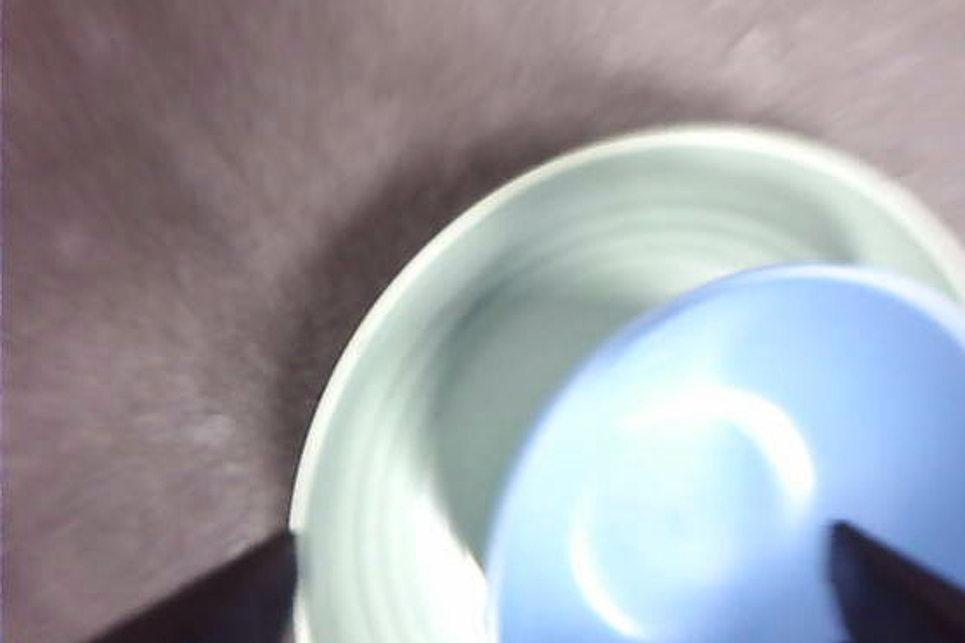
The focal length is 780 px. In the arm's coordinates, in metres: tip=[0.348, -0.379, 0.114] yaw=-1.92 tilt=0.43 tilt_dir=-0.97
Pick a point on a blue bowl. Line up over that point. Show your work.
Blue bowl: at (787, 401)
Where the gripper would land: (490, 471)
Offset right in the image ≈ 0.084 m
Offset up in the image ≈ 0.017 m
Image right, in the arm's axes = (cos(yaw), sin(yaw)) = (cos(-1.92), sin(-1.92)) = (-0.342, -0.940)
Image up, in the arm's axes = (-sin(yaw), cos(yaw)) = (0.940, -0.342)
Move = offset right × image right + offset up × image up = 0.084 × (-0.342, -0.940) + 0.017 × (0.940, -0.342) = (-0.013, -0.085) m
New position = tip + move = (0.348, -0.379) + (-0.013, -0.085) = (0.335, -0.464) m
Distance to move = √((-0.013)² + (-0.085)²) = 0.086 m
Lined up already (within 0.02 m)? 0.086 ≥ 0.02, so no
